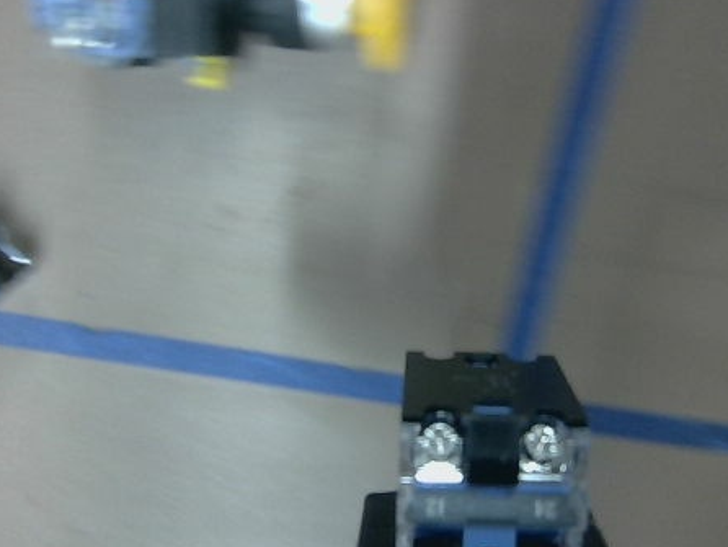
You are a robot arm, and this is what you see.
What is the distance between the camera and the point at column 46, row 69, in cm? 19.7 centimetres
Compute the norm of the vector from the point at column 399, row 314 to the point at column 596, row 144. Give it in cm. 7.1 centimetres
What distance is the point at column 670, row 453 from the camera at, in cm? 22.5 centimetres
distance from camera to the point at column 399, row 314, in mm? 214 millimetres
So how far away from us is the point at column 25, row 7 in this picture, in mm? 193 millimetres
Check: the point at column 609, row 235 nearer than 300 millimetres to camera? Yes
